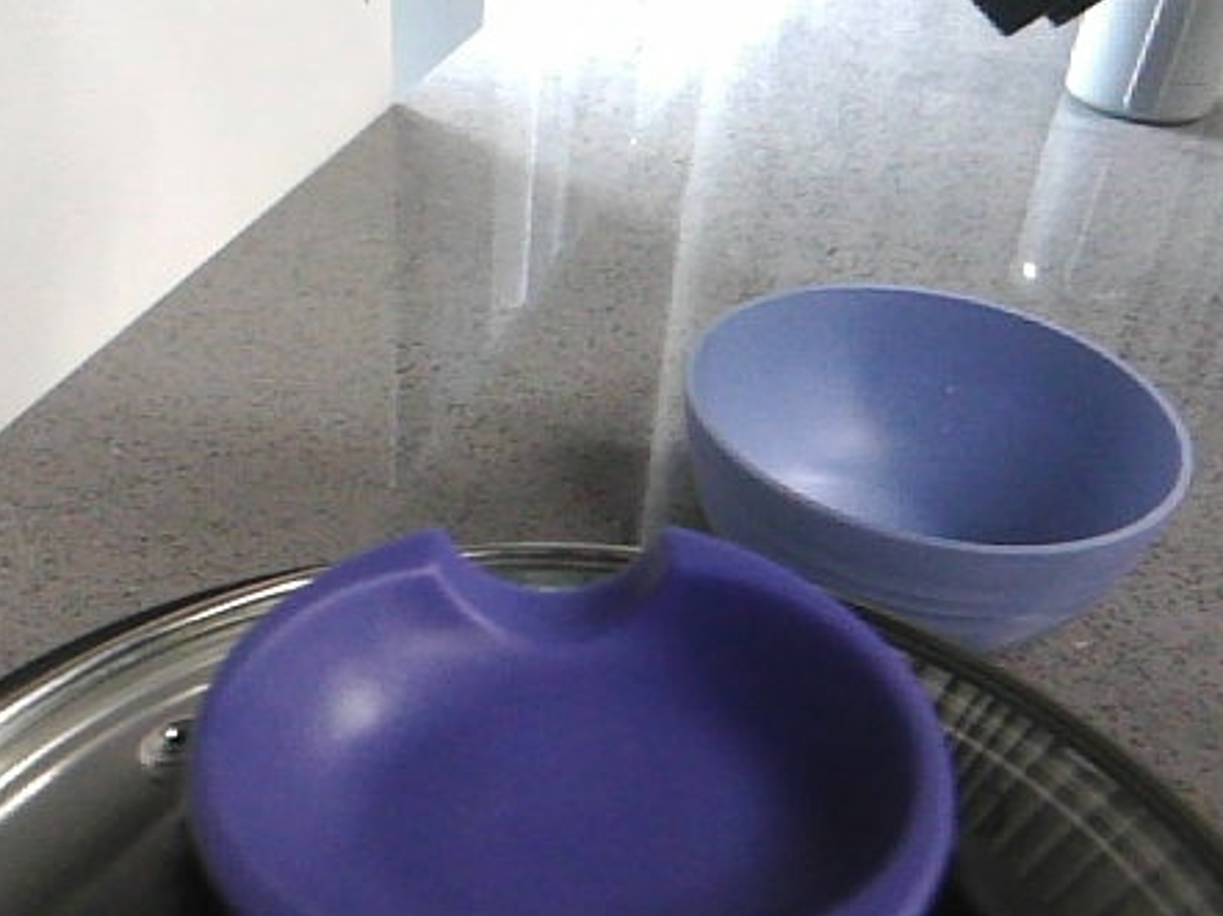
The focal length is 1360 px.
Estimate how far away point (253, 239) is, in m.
0.60
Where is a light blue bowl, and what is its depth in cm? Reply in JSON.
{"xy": [939, 455], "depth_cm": 47.4}
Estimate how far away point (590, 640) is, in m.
0.11
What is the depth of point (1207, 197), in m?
0.74
